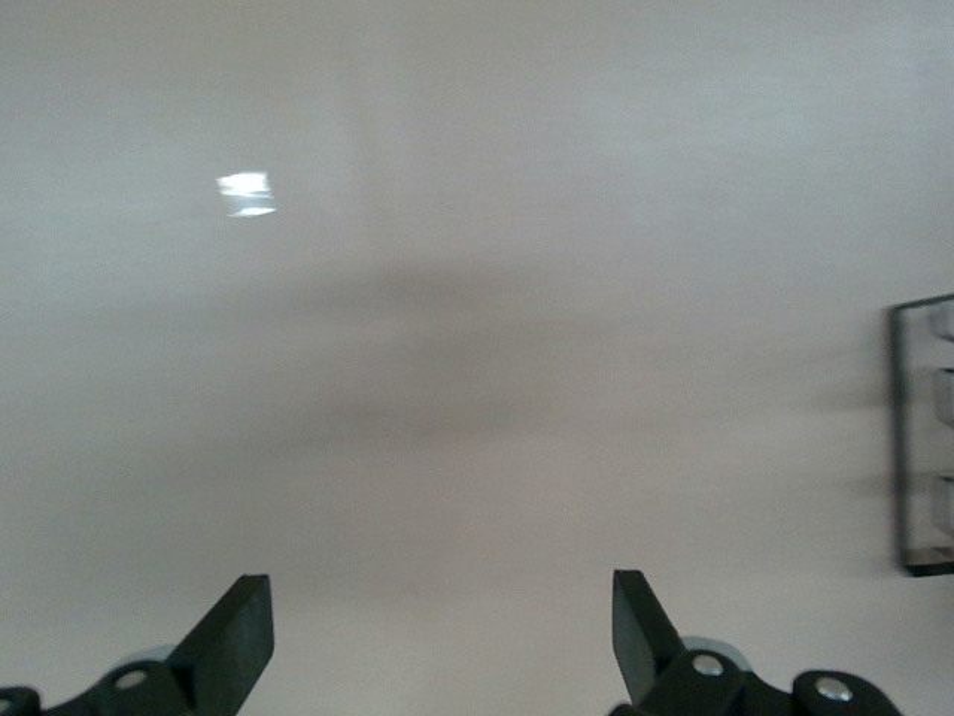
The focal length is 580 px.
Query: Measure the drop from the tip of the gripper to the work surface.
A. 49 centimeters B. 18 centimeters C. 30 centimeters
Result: C. 30 centimeters
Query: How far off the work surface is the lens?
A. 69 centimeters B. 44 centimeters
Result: B. 44 centimeters
